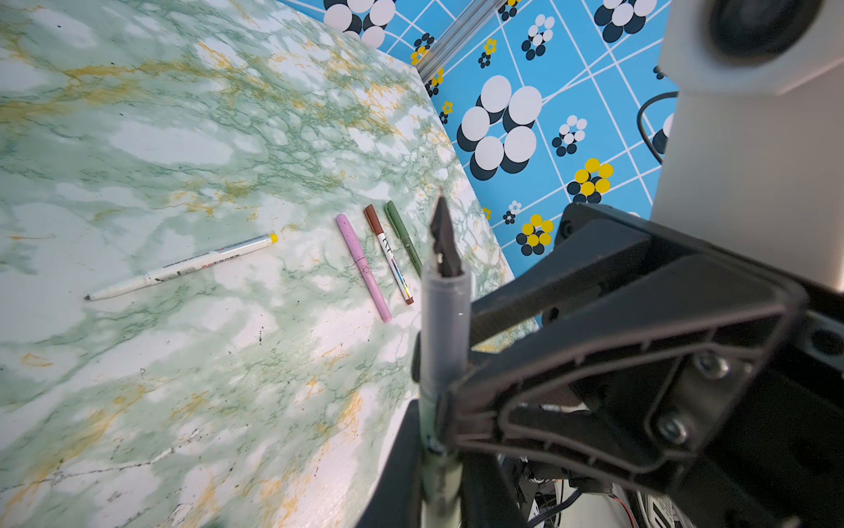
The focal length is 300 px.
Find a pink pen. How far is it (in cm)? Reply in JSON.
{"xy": [353, 243], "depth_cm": 36.3}
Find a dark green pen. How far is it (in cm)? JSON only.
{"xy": [391, 210], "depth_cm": 44.0}
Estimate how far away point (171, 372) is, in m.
0.207
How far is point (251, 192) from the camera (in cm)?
29.9
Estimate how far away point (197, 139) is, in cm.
27.9
